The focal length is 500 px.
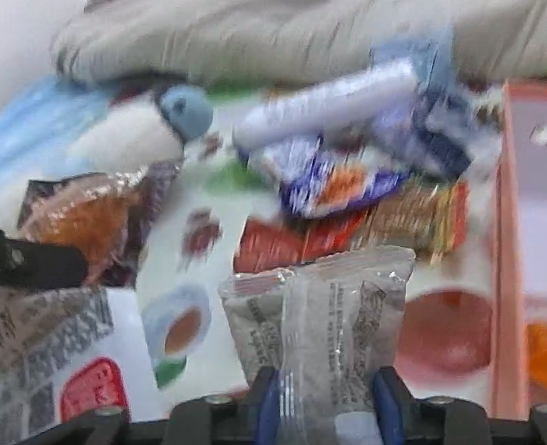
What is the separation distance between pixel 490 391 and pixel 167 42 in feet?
2.303

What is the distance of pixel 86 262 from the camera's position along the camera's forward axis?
0.190 m

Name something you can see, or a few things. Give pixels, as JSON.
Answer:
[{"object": "clear grey snack packet", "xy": [323, 325]}, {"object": "pink box", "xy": [509, 258]}]

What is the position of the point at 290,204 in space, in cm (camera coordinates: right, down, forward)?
(1.6, -1.7, 48.6)

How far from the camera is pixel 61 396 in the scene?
161mm

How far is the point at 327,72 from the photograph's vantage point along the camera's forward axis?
2.351ft

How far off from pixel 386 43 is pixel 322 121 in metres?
0.195

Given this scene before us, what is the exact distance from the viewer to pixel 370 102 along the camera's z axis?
54.6 cm

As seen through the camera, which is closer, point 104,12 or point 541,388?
point 541,388

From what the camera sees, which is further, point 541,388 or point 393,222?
point 393,222

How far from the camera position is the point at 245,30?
0.730 meters

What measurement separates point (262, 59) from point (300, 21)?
0.274ft

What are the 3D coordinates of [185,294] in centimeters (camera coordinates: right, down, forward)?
(-7.7, 6.1, 43.4)

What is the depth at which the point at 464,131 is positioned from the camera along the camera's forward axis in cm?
48.3

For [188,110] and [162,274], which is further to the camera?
[188,110]

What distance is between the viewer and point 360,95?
1.793 ft

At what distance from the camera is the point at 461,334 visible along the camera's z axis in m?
0.341

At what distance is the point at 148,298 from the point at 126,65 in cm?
55.6
